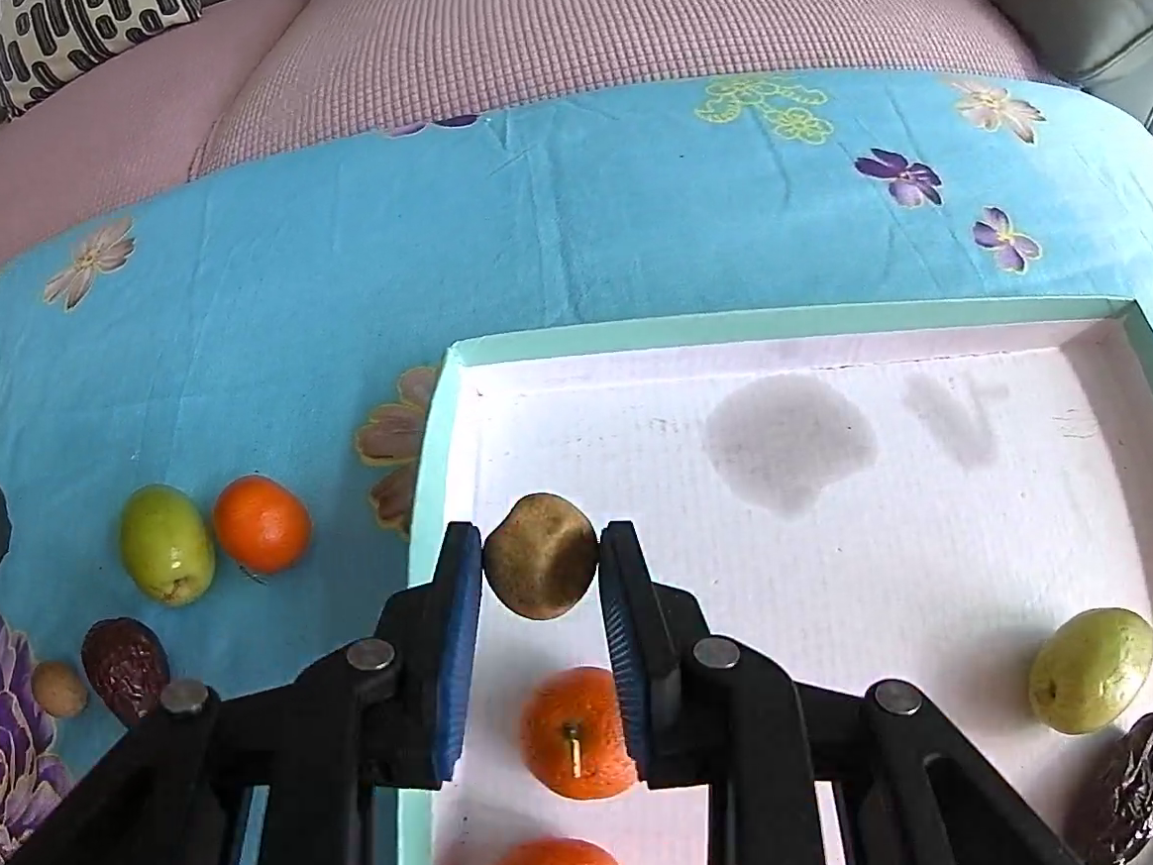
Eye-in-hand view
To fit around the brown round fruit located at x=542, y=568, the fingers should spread 2 cm.
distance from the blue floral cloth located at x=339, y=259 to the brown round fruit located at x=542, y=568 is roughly 22 cm
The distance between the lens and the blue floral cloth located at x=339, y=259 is 28 cm.
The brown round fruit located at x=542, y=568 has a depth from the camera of 12 cm.
